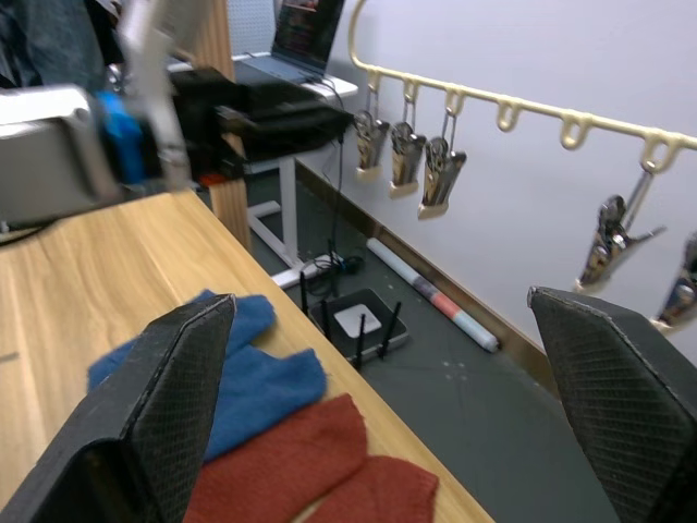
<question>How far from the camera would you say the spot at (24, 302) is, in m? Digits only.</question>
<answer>0.445</answer>
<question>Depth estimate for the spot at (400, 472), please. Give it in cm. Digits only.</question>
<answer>30.6</answer>
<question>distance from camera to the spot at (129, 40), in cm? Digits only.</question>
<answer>18.4</answer>
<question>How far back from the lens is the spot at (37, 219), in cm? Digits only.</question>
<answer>20.5</answer>
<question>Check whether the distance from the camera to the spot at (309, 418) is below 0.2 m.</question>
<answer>Nope</answer>
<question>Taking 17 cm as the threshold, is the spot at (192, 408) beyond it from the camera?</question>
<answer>Nope</answer>
